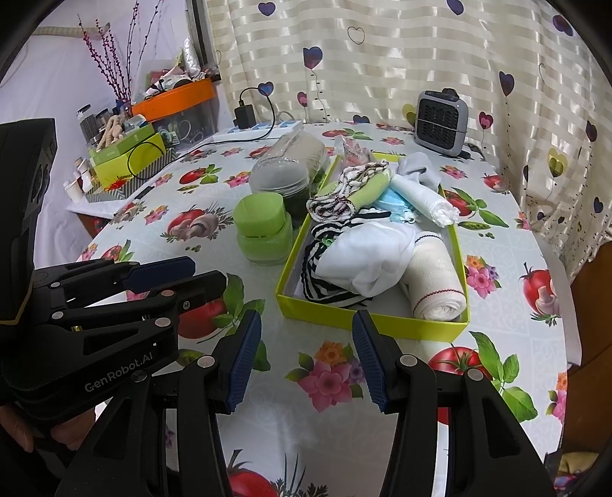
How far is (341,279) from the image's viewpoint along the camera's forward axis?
172 mm

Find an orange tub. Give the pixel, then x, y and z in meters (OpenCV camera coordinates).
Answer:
(176, 99), at (-0.374, -0.457, 0.498)

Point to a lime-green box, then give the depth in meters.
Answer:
(401, 327), 0.159 meters

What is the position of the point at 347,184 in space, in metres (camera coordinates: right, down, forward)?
(0.039, -0.067, 0.208)

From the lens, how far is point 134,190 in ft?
1.586

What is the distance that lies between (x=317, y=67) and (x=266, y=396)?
0.679 m

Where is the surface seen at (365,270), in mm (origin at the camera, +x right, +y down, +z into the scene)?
(42, 10, 157)

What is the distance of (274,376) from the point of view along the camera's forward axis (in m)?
0.165

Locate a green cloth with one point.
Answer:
(367, 191)

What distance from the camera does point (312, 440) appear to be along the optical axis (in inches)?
4.98

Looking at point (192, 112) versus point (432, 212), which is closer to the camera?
point (432, 212)

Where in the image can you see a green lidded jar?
[264, 229]

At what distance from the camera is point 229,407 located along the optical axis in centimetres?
6.3

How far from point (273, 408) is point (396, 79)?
680 millimetres

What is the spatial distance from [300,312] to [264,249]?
74 millimetres

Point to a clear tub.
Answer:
(281, 180)

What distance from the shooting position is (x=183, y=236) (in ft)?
0.997

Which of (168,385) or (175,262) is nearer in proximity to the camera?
(168,385)

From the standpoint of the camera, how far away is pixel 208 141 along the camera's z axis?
0.662 m

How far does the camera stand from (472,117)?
0.422 m

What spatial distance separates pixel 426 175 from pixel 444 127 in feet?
0.809

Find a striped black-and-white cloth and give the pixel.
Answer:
[325, 239]

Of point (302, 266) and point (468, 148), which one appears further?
point (468, 148)
